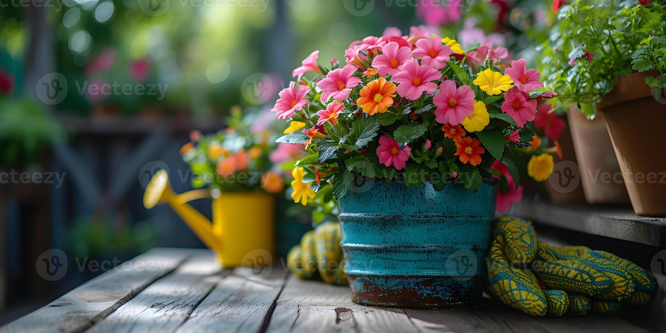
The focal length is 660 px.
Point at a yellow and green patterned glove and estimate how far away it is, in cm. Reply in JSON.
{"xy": [560, 274], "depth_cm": 82.3}
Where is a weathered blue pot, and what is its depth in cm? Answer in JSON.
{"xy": [416, 243], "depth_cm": 81.7}
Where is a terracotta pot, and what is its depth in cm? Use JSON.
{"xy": [596, 160], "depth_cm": 99.0}
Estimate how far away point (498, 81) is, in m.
0.78
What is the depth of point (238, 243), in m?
1.23
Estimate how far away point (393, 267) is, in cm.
82.5
